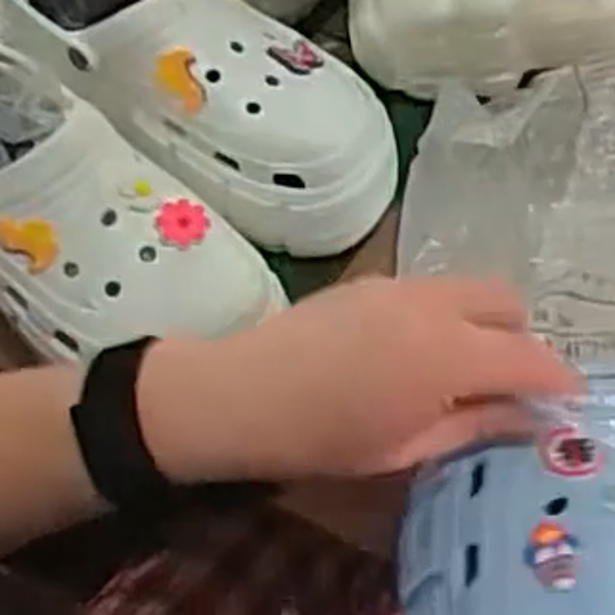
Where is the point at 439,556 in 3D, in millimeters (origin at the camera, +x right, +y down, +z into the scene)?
(50, 94, 434)

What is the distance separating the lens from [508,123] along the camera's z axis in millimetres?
623

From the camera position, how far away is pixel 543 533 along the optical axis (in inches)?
16.16

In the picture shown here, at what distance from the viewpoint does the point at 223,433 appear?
41.8 centimetres

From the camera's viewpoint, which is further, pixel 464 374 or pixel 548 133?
pixel 548 133

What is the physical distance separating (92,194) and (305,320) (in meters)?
0.17

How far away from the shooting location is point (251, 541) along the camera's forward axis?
2.244 feet

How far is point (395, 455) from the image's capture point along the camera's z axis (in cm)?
41.6

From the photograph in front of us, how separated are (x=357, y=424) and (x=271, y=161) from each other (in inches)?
8.69

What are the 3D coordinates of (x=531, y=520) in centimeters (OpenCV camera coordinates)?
(8.2, 7.8, 42.1)

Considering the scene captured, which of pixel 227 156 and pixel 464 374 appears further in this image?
pixel 227 156

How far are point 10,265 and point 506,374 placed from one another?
10.72 inches

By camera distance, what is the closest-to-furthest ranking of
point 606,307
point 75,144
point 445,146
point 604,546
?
point 604,546 → point 606,307 → point 75,144 → point 445,146

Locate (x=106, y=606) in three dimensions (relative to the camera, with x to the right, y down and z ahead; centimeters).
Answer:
(-11.1, 16.7, 65.9)

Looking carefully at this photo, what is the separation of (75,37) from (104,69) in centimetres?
2.1

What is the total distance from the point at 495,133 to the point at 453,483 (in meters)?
0.25

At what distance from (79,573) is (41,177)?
0.28m

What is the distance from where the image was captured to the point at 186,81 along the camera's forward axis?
597 mm

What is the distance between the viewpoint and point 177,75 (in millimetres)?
599

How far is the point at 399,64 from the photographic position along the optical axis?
676mm

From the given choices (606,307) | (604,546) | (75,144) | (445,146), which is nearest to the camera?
(604,546)

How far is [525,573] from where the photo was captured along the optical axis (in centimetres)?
40.4

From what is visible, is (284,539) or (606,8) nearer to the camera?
(606,8)
